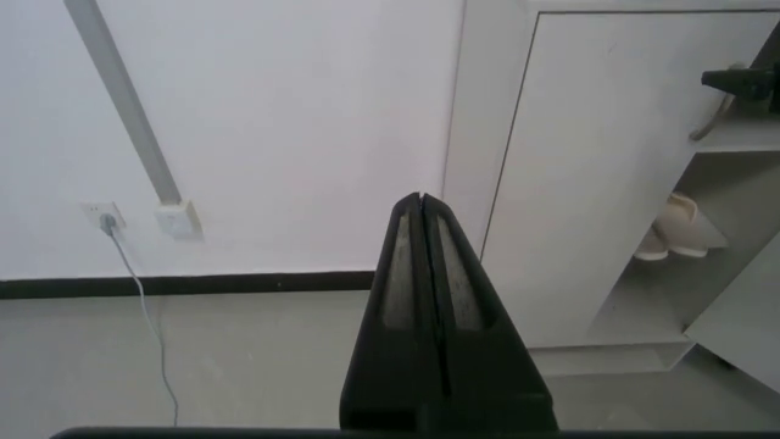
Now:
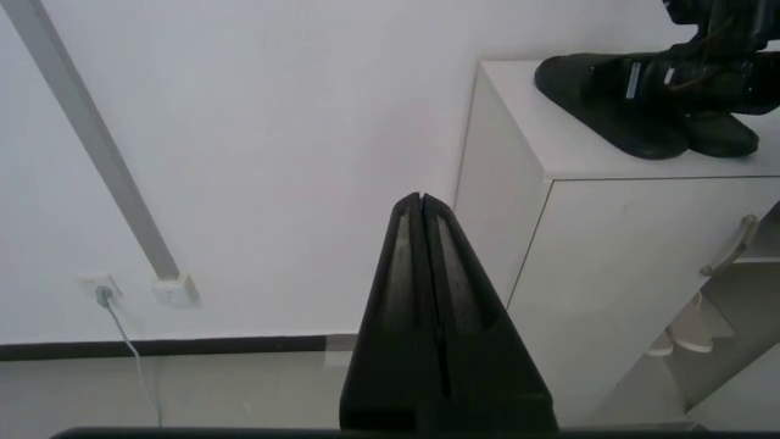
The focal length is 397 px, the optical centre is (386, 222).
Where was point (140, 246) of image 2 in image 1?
[144, 165]
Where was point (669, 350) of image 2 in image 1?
[664, 254]
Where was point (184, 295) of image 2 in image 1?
[186, 222]
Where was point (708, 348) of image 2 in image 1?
[703, 252]
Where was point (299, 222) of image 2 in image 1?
[299, 140]
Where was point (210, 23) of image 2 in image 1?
out of view
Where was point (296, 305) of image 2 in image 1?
[297, 238]
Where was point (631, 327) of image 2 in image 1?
[625, 210]
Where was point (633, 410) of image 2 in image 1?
[632, 333]
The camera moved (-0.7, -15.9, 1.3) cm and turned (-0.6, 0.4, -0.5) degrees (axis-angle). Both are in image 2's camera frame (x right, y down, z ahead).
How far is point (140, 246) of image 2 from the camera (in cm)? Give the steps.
Match in image 1: (144, 165)
Lens distortion: small
Without the rotation = (144, 165) rotated by (0.6, -0.4, 0.5) degrees = (140, 158)
Parallax in y = 158 - 246 = -88 px
Pixels from centre = 158 - 222 = -64 px
Depth = (focal length * move down - pixels from centre * move ahead) / parallax = (397 * (-15.9) - (-64) * 1.3) / (-88) = (-6312.3 - (-83.2)) / (-88) = -6229.1 / (-88) = 70.8 cm
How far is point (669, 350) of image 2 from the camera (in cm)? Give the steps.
Match in image 1: (664, 254)
Lens distortion: small
Without the rotation = (664, 254) rotated by (0.6, -0.4, 0.5) degrees = (659, 252)
Parallax in y = 252 - 350 = -98 px
Pixels from centre = 252 - 222 = 30 px
Depth = (focal length * move down - pixels from centre * move ahead) / parallax = (397 * (-15.9) - 30 * 1.3) / (-98) = (-6312.3 - 39) / (-98) = -6351.3 / (-98) = 64.8 cm
